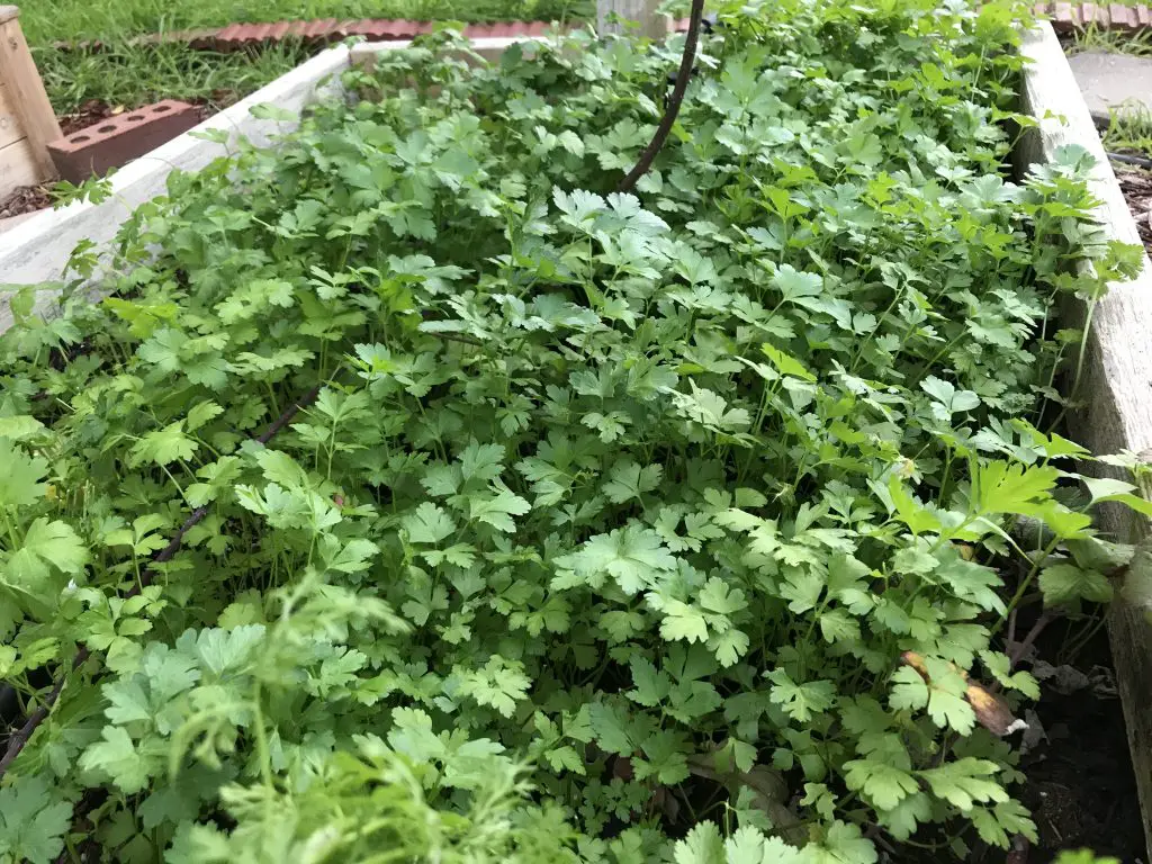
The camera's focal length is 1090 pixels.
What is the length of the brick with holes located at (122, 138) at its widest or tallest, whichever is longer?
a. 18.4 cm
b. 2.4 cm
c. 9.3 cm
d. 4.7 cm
a.
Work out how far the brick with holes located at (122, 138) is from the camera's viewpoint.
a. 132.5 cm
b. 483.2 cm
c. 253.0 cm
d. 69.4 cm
a.
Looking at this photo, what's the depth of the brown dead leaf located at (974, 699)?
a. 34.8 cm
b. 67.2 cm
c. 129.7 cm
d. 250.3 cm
b.
